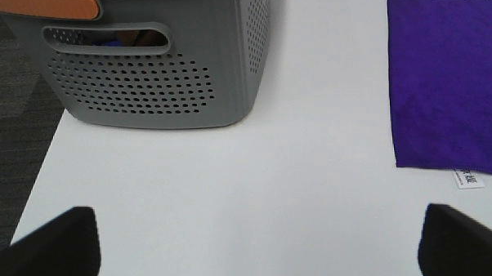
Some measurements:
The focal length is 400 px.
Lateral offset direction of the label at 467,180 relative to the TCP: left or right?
right
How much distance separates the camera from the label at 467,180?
41.0 centimeters
